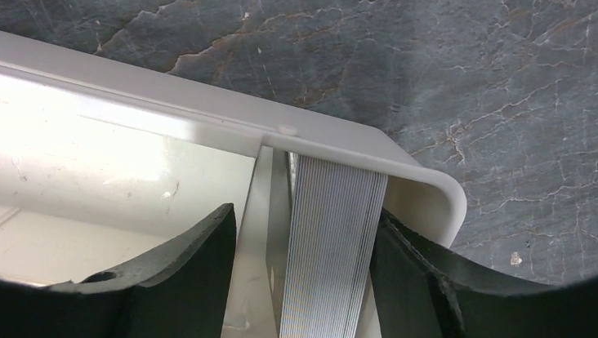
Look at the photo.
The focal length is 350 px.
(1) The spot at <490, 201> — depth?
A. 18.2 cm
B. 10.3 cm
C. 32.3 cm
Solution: A. 18.2 cm
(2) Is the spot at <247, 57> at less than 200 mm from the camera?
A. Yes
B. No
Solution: A. Yes
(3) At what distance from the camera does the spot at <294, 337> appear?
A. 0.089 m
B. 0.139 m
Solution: B. 0.139 m
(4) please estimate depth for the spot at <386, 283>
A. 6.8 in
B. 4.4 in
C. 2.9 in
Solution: B. 4.4 in
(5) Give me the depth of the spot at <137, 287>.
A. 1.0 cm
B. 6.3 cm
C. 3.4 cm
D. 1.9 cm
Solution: B. 6.3 cm
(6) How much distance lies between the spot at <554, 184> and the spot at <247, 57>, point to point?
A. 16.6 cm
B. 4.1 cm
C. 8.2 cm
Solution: A. 16.6 cm
